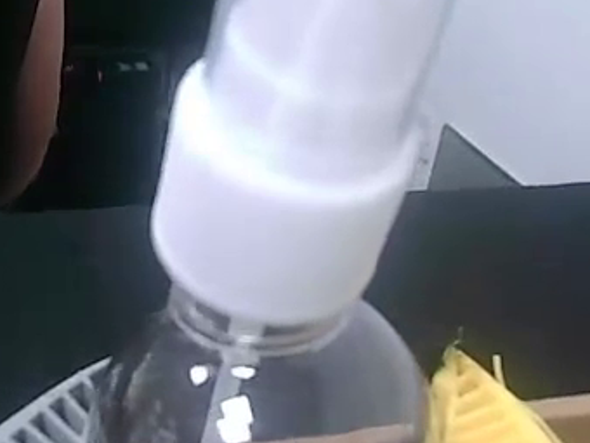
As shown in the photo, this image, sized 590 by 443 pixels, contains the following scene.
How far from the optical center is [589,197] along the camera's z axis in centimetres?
38.5

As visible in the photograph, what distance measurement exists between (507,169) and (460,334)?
1.00 meters

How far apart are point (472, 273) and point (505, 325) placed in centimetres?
3.2

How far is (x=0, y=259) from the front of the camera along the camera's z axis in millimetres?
287

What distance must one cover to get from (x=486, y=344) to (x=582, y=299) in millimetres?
53

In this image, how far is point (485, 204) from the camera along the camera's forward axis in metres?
0.37

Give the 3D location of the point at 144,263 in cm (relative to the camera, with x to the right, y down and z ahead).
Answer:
(-5.7, 1.6, 29.8)

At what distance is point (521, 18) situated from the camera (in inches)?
45.39

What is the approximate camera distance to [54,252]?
0.969 ft

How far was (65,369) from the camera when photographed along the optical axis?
0.24 meters

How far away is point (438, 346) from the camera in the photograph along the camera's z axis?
0.910 feet

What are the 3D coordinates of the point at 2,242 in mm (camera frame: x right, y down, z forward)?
(-113, 8, 296)

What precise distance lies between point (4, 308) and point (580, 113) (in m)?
0.95

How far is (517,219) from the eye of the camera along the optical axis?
358 mm

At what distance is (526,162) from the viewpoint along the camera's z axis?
1193 mm

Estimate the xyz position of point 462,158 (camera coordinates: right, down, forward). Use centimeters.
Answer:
(28.2, -10.6, 137.5)

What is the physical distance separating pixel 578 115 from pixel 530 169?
0.444ft

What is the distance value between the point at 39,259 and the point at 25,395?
7.3 centimetres
